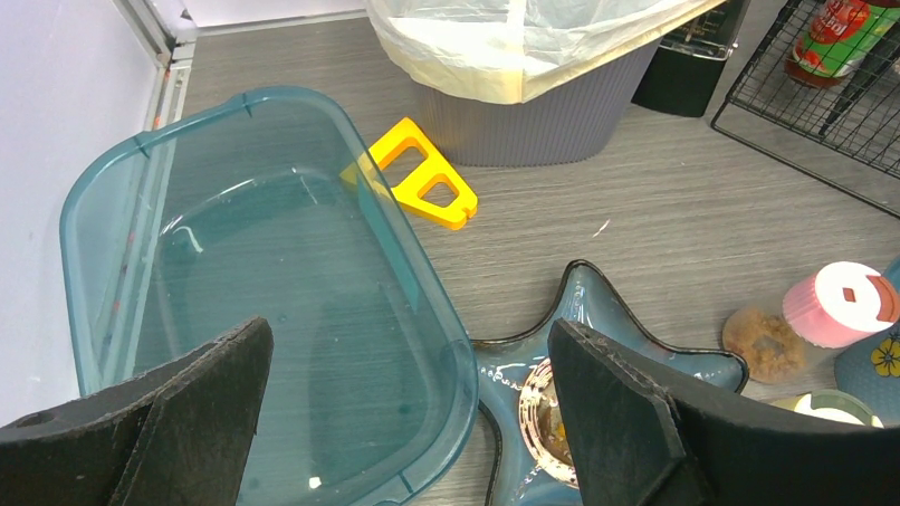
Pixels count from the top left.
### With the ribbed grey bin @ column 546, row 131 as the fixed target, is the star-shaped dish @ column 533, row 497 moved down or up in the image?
up

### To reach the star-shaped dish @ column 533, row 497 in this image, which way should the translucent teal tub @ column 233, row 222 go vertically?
down

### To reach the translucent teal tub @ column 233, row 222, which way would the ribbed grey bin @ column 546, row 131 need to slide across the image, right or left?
left

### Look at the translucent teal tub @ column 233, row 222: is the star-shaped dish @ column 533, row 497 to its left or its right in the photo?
right

